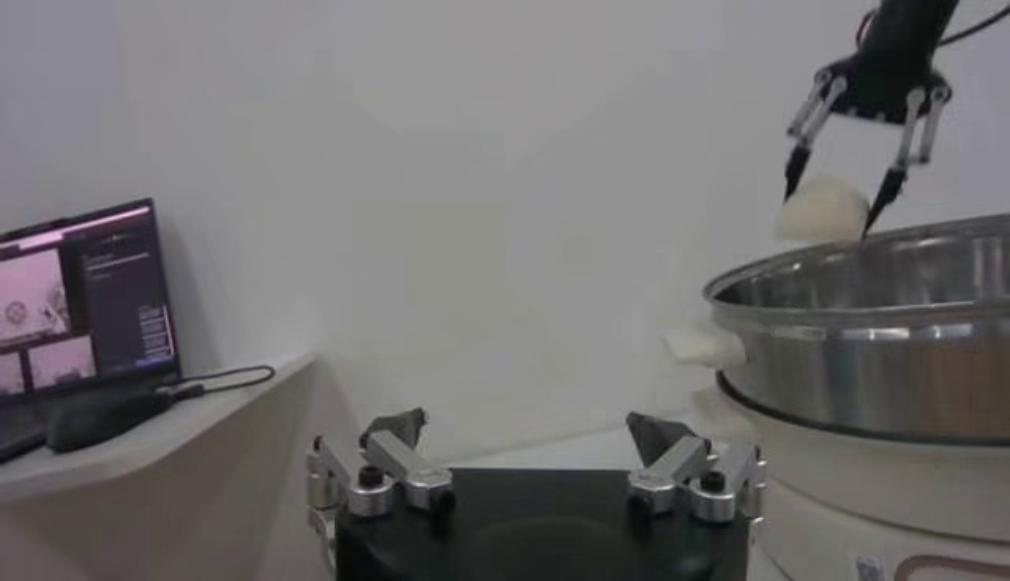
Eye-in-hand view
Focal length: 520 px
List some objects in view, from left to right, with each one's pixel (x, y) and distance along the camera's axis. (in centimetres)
- black computer mouse: [78, 425]; 47.4 cm
- black laptop: [86, 313]; 73.8 cm
- metal steamer pot: [903, 333]; 26.1 cm

